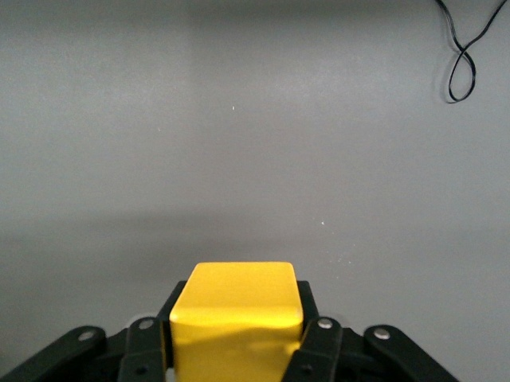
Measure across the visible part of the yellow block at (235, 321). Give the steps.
Physical size ≈ 4.9 cm
Opposite edges: (170, 321), (302, 321)
Size in pixels = 302 - 170 = 132 px
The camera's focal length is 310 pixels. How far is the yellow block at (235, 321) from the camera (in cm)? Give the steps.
Distance from the camera = focal length · physical size / size in pixels = 310 · 4.9 / 132 = 11.5 cm
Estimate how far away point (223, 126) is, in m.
0.479
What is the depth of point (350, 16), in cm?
44.5
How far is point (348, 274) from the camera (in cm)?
53.0
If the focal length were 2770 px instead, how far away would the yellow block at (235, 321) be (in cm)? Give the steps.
Distance from the camera = focal length · physical size / size in pixels = 2770 · 4.9 / 132 = 102.8 cm
